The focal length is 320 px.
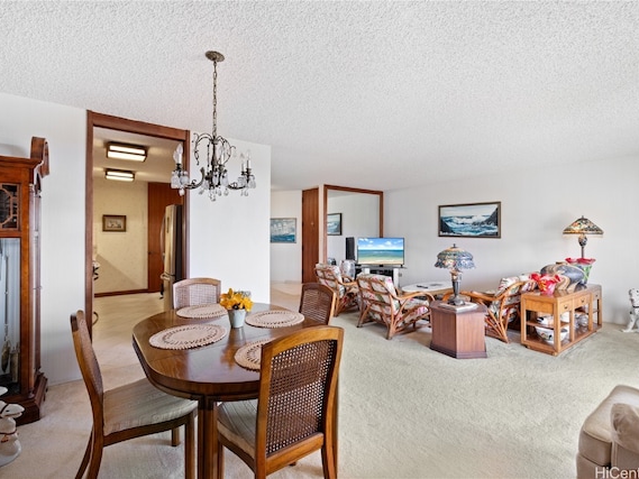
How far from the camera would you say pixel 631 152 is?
4016mm

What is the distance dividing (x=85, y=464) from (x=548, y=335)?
13.8 feet

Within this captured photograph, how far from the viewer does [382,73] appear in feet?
7.03

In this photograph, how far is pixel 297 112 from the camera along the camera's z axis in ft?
9.47

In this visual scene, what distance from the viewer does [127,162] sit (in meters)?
4.99

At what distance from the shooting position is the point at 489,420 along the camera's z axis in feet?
7.05

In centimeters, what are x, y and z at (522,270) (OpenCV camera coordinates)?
(345, 53, 526)

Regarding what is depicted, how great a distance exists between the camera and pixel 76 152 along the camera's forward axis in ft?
9.49

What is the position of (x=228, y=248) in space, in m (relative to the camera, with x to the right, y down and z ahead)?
(-1.07, 0.11, 3.77)

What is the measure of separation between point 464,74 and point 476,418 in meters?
2.38

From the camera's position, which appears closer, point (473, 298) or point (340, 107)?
point (340, 107)

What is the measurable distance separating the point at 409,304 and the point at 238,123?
295cm

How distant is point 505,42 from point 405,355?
2876 mm

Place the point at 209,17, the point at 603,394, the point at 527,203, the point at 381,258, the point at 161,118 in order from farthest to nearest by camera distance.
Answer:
the point at 381,258 → the point at 527,203 → the point at 161,118 → the point at 603,394 → the point at 209,17

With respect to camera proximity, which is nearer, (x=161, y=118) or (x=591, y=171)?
(x=161, y=118)

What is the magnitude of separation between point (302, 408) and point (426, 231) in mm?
5920

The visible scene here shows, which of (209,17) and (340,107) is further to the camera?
(340,107)

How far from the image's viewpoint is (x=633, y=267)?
419cm

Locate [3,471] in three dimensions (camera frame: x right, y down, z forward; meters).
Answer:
(-1.72, 1.27, 1.77)

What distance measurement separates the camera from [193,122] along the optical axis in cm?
323

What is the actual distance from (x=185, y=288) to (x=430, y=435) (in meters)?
2.17

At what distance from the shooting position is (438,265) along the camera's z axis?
11.3ft

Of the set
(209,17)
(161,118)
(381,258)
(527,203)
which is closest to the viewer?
(209,17)
